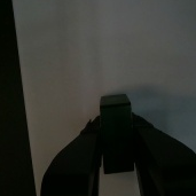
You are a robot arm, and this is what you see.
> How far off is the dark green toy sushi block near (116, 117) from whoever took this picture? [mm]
114 millimeters
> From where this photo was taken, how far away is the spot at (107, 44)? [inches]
5.7 inches
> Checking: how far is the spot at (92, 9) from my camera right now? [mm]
143 millimeters
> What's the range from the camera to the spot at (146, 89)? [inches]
5.7 inches
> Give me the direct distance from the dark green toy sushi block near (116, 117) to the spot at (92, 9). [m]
0.070 meters
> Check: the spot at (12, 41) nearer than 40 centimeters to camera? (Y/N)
Y
